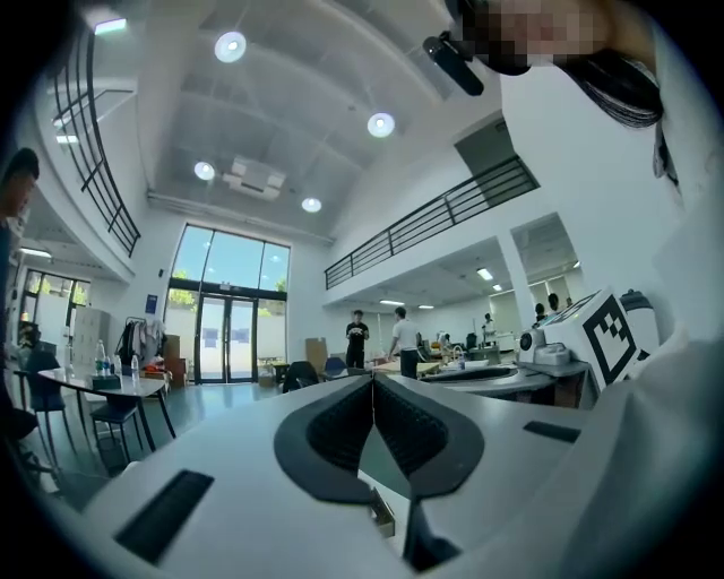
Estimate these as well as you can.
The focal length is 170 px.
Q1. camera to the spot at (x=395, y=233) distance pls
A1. 4.04 metres

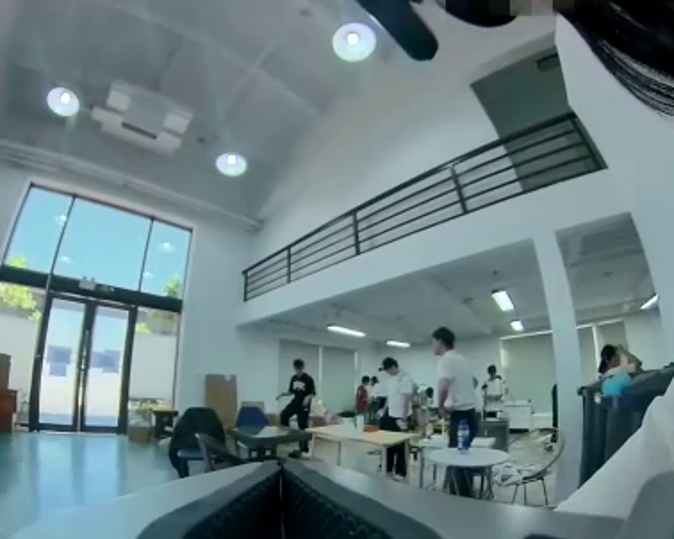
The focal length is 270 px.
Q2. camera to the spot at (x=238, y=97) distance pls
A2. 4.61 metres

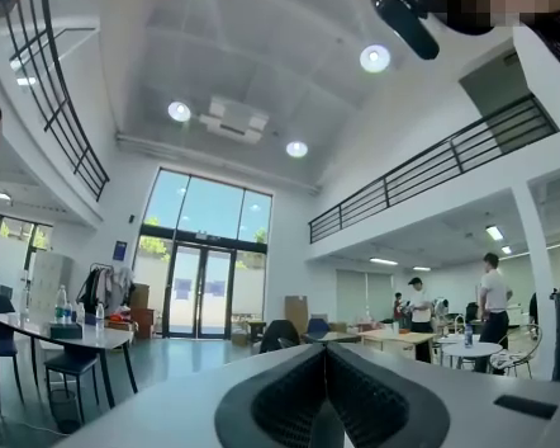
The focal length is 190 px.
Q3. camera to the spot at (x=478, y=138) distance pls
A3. 2.09 metres

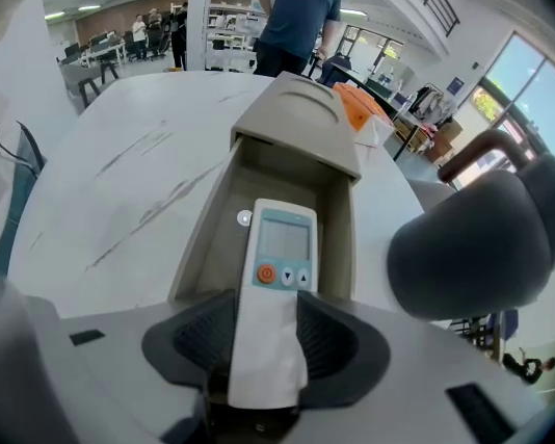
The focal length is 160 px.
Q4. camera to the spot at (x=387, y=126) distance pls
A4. 0.26 metres

